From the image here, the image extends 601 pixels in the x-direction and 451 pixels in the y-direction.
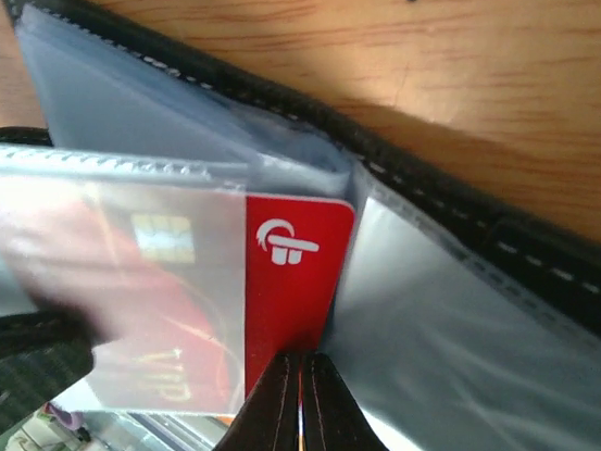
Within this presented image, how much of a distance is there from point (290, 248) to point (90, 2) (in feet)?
0.184

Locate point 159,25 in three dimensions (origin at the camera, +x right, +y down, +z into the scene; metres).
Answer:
(-0.023, -0.032, 0.068)

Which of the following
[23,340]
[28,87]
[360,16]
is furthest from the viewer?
[28,87]

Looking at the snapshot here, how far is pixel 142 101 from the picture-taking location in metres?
0.063

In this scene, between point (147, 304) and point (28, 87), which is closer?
point (147, 304)

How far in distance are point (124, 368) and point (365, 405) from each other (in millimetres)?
51

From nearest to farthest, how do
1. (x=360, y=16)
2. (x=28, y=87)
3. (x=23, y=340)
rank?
(x=360, y=16)
(x=23, y=340)
(x=28, y=87)

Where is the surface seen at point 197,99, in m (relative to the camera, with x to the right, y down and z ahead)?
(-0.015, -0.018, 0.062)

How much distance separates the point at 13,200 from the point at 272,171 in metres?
0.036

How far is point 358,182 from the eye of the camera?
56 mm

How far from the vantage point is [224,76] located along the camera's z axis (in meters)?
0.064

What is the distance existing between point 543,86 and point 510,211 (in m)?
0.015

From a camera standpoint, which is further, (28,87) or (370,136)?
(28,87)

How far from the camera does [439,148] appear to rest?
5.3cm

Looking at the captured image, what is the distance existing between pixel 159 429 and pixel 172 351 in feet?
0.892

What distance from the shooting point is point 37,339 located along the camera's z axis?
0.244 ft

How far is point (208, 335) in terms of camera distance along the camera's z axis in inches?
3.20

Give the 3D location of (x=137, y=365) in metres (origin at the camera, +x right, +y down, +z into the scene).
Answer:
(-0.035, 0.030, 0.090)

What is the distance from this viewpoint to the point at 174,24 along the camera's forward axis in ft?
0.218

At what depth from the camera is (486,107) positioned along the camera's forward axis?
0.047m

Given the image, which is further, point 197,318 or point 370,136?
point 197,318

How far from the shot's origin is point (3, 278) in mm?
71

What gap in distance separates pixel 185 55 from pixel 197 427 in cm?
23.3
